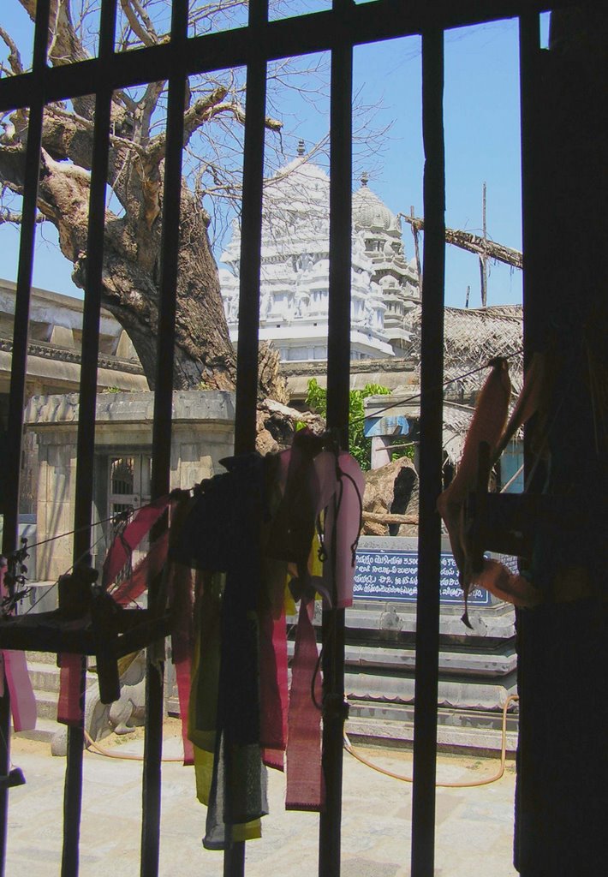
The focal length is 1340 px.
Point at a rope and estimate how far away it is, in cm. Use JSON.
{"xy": [436, 389], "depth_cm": 202.2}
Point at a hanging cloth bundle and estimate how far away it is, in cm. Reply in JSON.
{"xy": [253, 623], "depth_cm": 202.3}
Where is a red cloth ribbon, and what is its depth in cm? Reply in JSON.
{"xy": [305, 723], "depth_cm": 202.2}
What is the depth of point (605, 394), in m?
1.93
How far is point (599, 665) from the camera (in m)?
1.92
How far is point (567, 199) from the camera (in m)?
1.97
